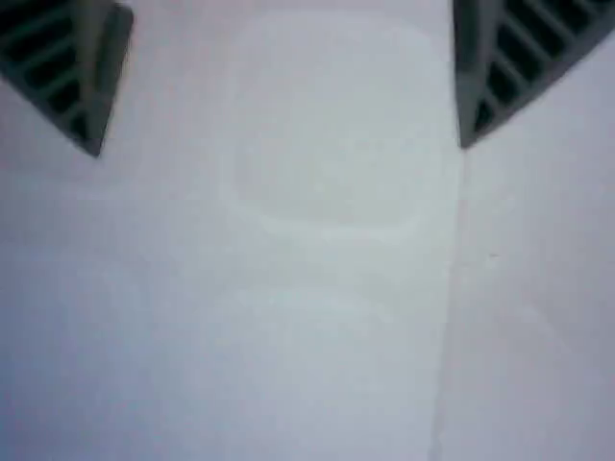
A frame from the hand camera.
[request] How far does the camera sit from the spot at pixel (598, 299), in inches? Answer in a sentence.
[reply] The spot at pixel (598, 299) appears at a camera distance of 9.1 in.
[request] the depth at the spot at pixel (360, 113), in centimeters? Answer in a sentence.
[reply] The spot at pixel (360, 113) is at a depth of 22.7 cm.
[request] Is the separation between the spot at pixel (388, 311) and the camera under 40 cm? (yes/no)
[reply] yes
